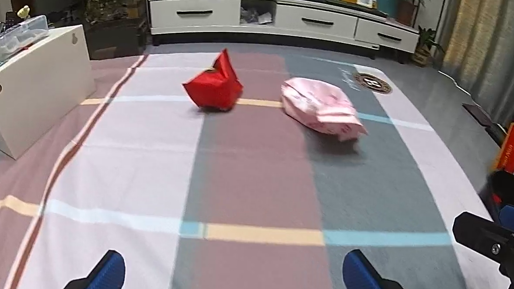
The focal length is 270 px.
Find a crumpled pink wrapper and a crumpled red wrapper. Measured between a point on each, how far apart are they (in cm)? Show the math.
Crumpled pink wrapper: pixel (321, 109), depth ≈ 26.0 cm
Crumpled red wrapper: pixel (214, 85), depth ≈ 31.2 cm
Offset across the image ≈ 12.0 cm
Depth offset = 31.2 - 26.0 = 5.2 cm
Straight-line distance = √(offset across the image² + depth offset²) = √(12.0² + 5.2²) = 13.1 cm
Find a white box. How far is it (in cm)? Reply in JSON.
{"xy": [34, 89], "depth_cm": 26.8}
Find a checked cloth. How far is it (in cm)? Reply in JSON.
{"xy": [244, 181], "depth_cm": 26.1}
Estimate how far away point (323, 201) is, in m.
0.247
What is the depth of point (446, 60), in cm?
177.0
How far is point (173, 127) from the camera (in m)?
0.319
